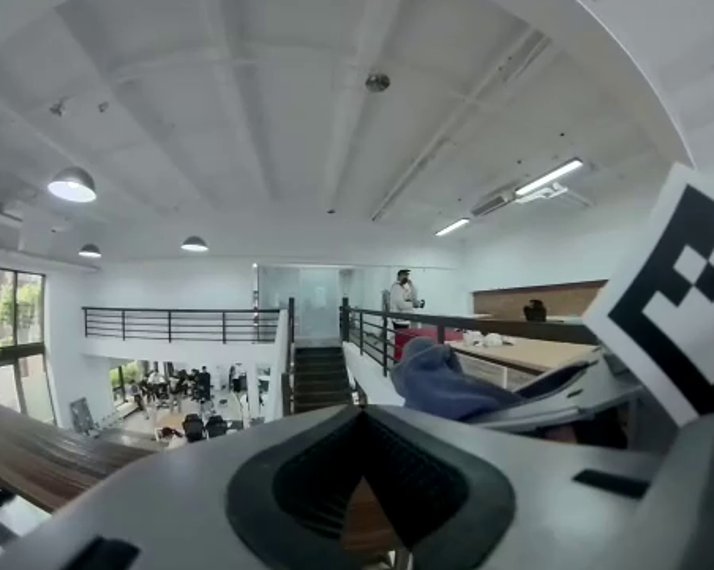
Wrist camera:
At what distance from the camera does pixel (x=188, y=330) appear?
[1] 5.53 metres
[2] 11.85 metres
1
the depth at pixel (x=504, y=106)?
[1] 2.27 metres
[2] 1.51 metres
1
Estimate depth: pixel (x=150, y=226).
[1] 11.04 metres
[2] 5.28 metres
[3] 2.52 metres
2
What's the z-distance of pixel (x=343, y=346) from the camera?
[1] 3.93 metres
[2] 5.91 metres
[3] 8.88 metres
2
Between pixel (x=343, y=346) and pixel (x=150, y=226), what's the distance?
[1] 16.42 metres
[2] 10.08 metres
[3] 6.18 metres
3
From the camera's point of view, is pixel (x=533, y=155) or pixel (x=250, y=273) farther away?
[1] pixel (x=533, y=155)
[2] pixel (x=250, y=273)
2
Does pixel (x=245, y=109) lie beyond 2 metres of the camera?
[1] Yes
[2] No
1
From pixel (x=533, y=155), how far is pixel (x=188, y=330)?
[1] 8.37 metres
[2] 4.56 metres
1
